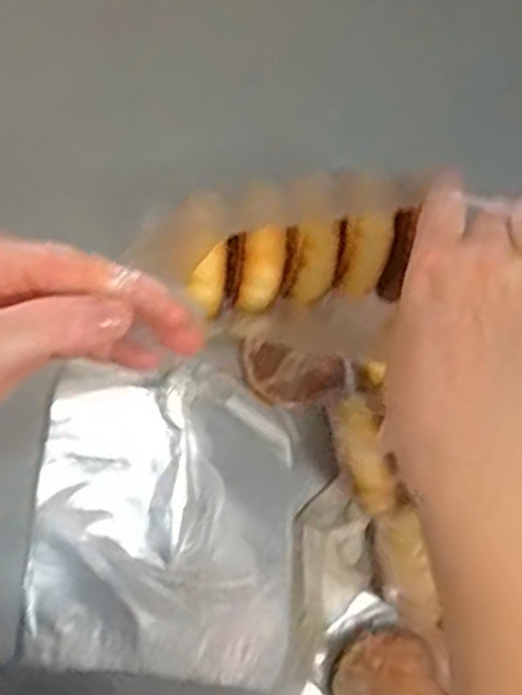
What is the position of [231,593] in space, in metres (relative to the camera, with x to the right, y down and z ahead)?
(-0.020, 0.168, 0.579)

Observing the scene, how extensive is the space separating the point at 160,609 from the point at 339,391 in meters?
0.194

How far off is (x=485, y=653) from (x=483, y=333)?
11.7 cm

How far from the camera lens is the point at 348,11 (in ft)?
2.631

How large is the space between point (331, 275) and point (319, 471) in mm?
183

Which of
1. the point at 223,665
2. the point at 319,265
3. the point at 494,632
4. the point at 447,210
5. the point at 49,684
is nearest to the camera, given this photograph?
the point at 494,632

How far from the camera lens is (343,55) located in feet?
2.690

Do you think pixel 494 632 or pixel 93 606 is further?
pixel 93 606

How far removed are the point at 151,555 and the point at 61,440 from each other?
101mm

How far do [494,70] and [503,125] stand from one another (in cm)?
5.5

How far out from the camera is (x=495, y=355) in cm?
32.6

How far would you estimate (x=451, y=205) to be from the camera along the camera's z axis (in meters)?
0.382

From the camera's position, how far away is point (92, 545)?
56.8cm

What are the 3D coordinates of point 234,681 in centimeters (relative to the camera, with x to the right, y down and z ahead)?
(-1.8, 21.8, 56.0)

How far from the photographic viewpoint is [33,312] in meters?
0.288

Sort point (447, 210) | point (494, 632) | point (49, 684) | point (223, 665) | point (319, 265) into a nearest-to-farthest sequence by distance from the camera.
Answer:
point (494, 632)
point (447, 210)
point (319, 265)
point (223, 665)
point (49, 684)

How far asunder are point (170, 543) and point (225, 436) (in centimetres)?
8.2

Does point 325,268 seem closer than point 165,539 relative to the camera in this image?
Yes

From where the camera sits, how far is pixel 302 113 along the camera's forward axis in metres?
0.840

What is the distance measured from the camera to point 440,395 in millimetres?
325

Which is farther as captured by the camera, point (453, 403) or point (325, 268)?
point (325, 268)

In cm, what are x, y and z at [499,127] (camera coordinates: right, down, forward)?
(24.2, -22.3, 82.9)

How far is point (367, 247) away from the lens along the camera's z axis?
470 millimetres
